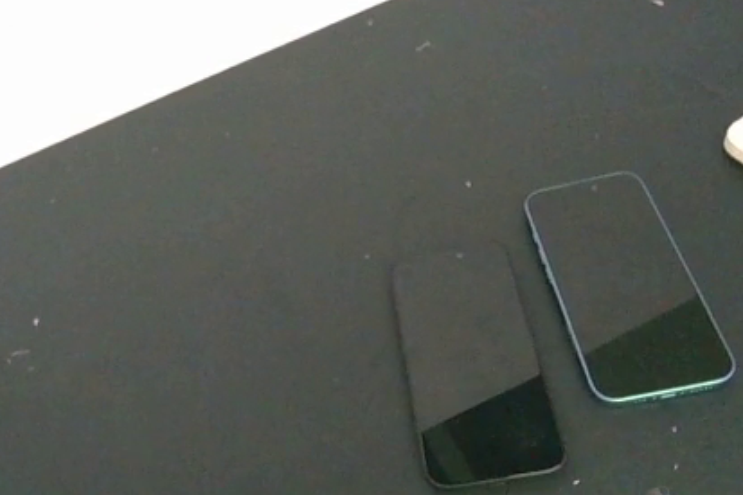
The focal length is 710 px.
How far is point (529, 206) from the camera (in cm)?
43.5
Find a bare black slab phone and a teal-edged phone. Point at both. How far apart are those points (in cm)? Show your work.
Bare black slab phone: at (475, 368), depth ~ 38.1 cm
Teal-edged phone: at (626, 287), depth ~ 38.7 cm
Difference across the image ~ 9.6 cm
Depth difference = 38.7 - 38.1 = 0.6 cm
Total distance = sqrt(difference across the image**2 + depth difference**2) = sqrt(9.6**2 + 0.6**2) = 9.6 cm
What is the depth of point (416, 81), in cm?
53.9
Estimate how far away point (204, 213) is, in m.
0.508
